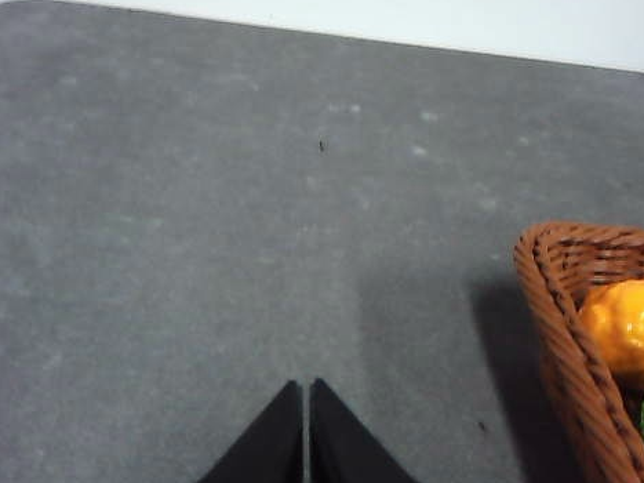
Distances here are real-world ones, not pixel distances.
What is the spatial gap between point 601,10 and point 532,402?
0.576 metres

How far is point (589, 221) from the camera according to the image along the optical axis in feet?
1.463

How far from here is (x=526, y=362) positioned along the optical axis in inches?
12.59

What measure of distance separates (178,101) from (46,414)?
0.325m

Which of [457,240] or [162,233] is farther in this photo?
[457,240]

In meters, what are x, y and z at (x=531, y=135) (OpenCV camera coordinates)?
(0.185, -0.093, 0.558)

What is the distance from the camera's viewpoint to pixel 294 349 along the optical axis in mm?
305

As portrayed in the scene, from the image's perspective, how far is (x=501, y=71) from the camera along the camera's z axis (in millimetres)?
699

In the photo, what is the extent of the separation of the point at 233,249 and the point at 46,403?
13.8 cm

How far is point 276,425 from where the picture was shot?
10.5 cm

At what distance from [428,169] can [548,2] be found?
0.354 m

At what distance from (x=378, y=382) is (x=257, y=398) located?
0.191 feet

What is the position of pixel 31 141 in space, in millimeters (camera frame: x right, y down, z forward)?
(-202, -70, 436)

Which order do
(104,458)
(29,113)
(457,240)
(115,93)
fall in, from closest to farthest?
(104,458) → (457,240) → (29,113) → (115,93)

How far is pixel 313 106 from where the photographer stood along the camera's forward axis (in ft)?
1.804

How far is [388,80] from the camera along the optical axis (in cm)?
62.9

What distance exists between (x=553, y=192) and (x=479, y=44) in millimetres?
325

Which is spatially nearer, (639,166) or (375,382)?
(375,382)

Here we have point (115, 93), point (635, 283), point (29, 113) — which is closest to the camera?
point (635, 283)

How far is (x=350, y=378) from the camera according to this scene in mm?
294

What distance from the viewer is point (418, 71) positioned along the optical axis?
2.181 ft

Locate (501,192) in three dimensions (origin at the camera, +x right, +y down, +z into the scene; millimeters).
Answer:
(132, -36, 464)
